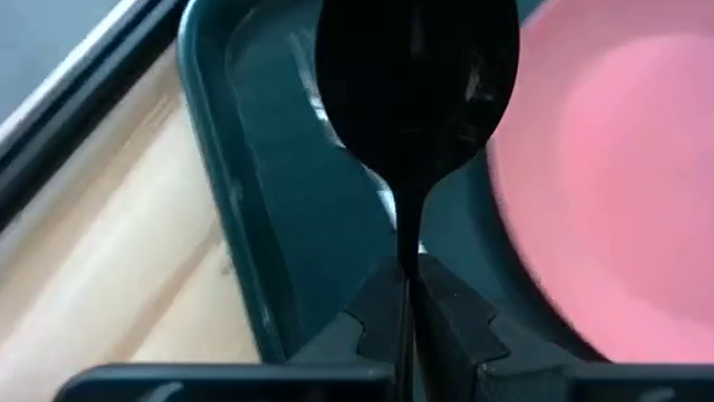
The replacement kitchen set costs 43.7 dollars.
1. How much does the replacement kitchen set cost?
43.7 dollars
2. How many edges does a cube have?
12 edges
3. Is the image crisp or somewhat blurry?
The image is somewhat blurry, with soft edges on many of the objects.
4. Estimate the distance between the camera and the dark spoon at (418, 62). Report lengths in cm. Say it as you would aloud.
Nine centimetres.
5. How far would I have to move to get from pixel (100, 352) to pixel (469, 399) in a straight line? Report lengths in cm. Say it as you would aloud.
Twenty-one centimetres.
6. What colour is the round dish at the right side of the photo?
Pink
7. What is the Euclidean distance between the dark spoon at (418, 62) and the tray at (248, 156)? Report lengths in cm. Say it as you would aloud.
Sixteen centimetres.
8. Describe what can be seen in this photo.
A gripper at the bottom of the view holds a dark spoon upright in the frame. Behind it is a dark teal tray with a shiny, slender object in it, and a round pink dish is on the right. A pale wood-like surface shows on the left.
